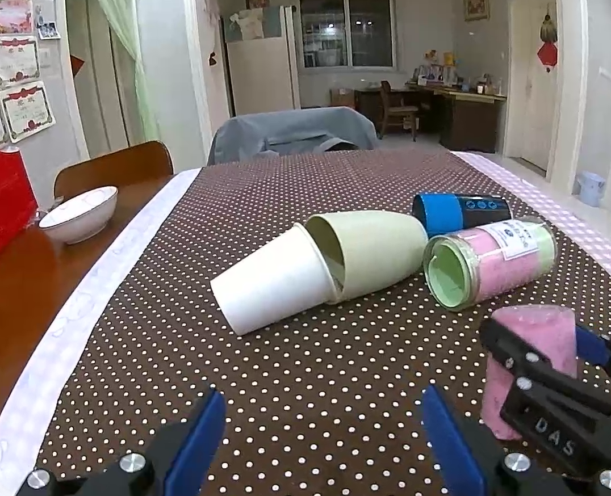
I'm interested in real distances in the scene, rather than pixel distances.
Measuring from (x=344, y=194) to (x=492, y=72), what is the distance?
420.5cm

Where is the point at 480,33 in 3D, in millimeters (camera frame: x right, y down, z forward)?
(2150, -2869, 3469)

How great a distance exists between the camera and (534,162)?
3308 mm

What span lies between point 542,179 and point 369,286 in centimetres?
350.5

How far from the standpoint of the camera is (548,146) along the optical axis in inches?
118.82

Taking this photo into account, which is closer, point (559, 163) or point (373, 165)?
point (373, 165)

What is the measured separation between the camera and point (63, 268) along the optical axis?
17.59 inches

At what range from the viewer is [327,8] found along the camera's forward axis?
4.121m

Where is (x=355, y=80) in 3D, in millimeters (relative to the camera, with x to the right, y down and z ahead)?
(680, -2458, 4631)

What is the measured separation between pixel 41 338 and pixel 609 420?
469 mm

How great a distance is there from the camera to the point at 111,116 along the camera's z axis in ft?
6.426

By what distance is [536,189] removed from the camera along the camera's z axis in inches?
22.46

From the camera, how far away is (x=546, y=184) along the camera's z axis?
2.720 metres

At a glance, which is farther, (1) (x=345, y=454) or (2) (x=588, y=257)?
(2) (x=588, y=257)

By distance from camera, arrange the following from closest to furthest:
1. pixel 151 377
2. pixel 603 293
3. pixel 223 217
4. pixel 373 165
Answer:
pixel 151 377
pixel 603 293
pixel 223 217
pixel 373 165

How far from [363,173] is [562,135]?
3.061 m

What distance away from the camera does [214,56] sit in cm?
267.1

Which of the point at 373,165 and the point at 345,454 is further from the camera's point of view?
the point at 373,165

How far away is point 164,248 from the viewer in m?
0.449

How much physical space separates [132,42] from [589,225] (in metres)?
2.398

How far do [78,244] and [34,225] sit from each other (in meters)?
0.363

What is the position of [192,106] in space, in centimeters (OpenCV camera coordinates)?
(-75.9, -97.7, 214.7)

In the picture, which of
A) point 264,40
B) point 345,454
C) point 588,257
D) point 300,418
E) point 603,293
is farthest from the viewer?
point 264,40
